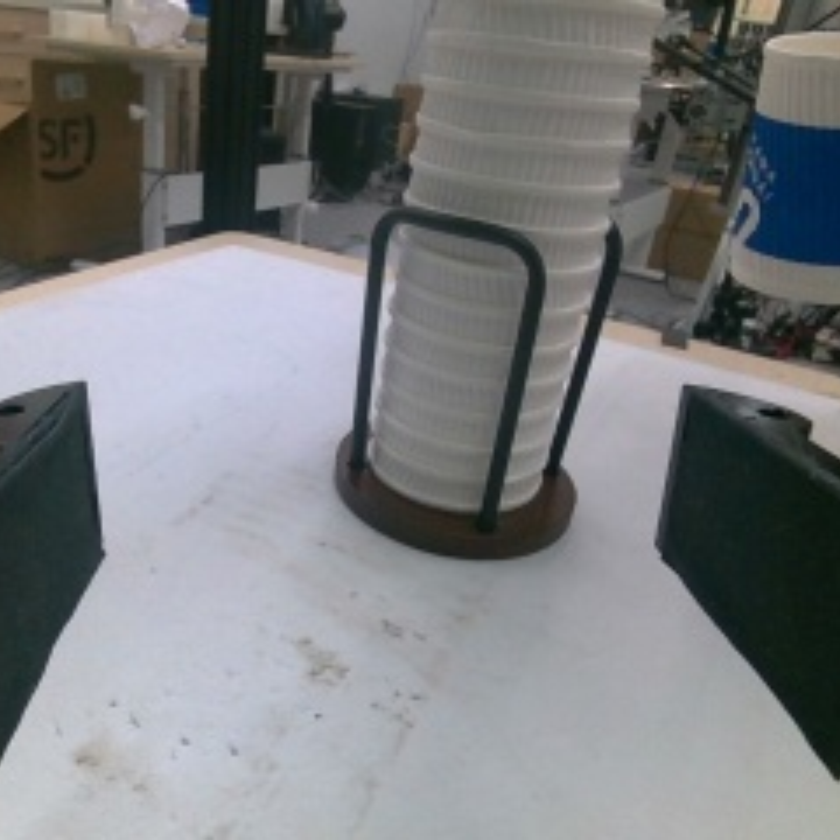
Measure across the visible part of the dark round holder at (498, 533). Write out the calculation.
True span ≈ 12.7 cm
Edge pixels: (446, 556), (499, 227)
Span in pixels = √((499 − 446)² + (556 − 227)²) = 333 px
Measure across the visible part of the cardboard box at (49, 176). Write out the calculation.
True span ≈ 59.9 cm
Edge pixels: (43, 60), (54, 256)
Span in pixels = √((54 − 43)² + (256 − 60)²) = 196 px
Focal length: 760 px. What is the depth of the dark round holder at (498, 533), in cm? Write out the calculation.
Distance from the camera = focal length × true span ÷ span in pixels = 760 × 12.7 ÷ 333 = 29.0 cm
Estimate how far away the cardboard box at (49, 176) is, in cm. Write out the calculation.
Distance from the camera = focal length × true span ÷ span in pixels = 760 × 59.9 ÷ 196 = 232.3 cm
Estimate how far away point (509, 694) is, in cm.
24.1
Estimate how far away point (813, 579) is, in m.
0.07
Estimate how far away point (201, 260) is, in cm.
64.7
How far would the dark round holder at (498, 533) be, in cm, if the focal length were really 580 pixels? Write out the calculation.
Distance from the camera = focal length × true span ÷ span in pixels = 580 × 12.7 ÷ 333 = 22.1 cm
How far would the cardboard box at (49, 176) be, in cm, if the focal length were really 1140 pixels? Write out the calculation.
Distance from the camera = focal length × true span ÷ span in pixels = 1140 × 59.9 ÷ 196 = 348.4 cm
